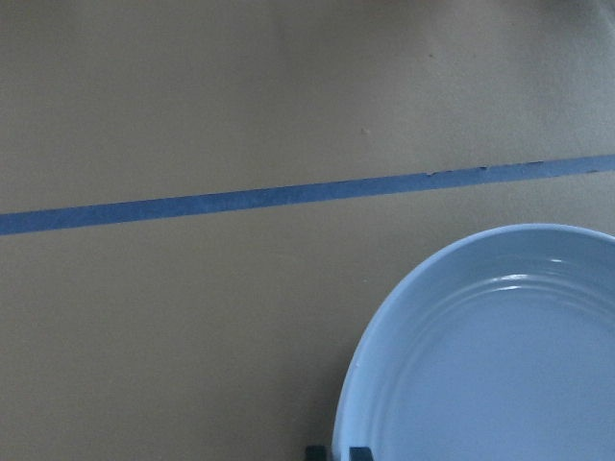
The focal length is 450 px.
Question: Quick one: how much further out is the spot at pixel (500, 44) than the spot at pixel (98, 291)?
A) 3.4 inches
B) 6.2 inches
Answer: A)

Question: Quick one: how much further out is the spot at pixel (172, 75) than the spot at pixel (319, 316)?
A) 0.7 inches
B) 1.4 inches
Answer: B)

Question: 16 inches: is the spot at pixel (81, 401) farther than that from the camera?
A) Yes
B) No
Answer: B)

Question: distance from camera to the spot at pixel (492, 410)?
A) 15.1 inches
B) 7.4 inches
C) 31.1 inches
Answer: B)

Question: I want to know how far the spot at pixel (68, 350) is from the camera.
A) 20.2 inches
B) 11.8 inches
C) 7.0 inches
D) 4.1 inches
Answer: C)

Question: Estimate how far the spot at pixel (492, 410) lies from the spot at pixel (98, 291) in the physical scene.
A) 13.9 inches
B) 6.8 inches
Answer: B)

